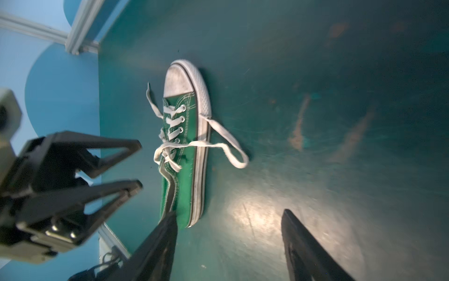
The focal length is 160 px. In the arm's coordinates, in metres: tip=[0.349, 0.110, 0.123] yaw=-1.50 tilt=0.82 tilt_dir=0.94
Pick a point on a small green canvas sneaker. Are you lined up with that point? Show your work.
Small green canvas sneaker: pixel (181, 153)
Going straight down, the gripper lands at: (285, 178)
Error right in the image ~ -0.148 m
Error up in the image ~ 0.019 m
Image right, in the arm's axes = (cos(yaw), sin(yaw)) = (cos(-1.50), sin(-1.50)) = (0.071, -0.997)
Image up, in the arm's axes = (-sin(yaw), cos(yaw)) = (0.997, 0.071)
Move = error right * image right + error up * image up = -0.148 * (0.071, -0.997) + 0.019 * (0.997, 0.071) = (0.008, 0.149) m
New position = tip + move = (0.349, 0.110) + (0.008, 0.149) = (0.357, 0.259) m
Distance to move = sqrt(0.008**2 + 0.149**2) = 0.149 m
Lined up (within 0.02 m)? 0.149 >= 0.02, so no
